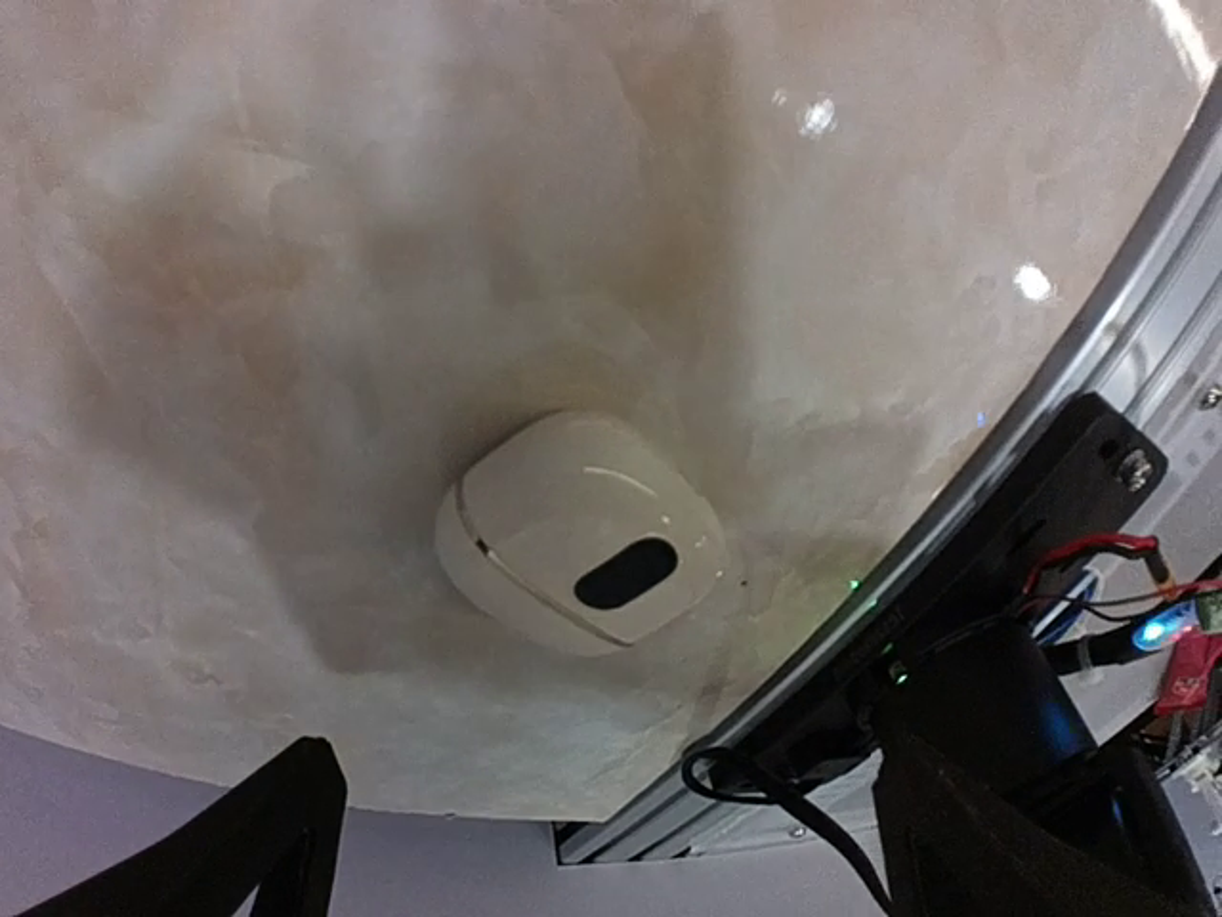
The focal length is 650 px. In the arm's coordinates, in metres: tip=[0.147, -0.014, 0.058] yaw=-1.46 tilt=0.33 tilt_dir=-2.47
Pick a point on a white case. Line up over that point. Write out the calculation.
White case: at (579, 535)
Spot straight below the gripper: (575, 621)
Offset right in the image: about 0.002 m
Offset up in the image: about 0.020 m
Image right, in the arm's axes = (cos(yaw), sin(yaw)) = (cos(-1.46), sin(-1.46)) = (0.111, -0.994)
Image up, in the arm's axes = (-sin(yaw), cos(yaw)) = (0.994, 0.111)
Move = offset right * image right + offset up * image up = 0.002 * (0.111, -0.994) + 0.020 * (0.994, 0.111) = (0.020, 0.000) m
Goal = tip + move = (0.147, -0.014) + (0.020, 0.000) = (0.167, -0.014) m
Length of the move = sqrt(0.020^2 + 0.000^2) = 0.02000 m
Already lined up (within 0.02 m)? 0.02000 >= 0.02, so no
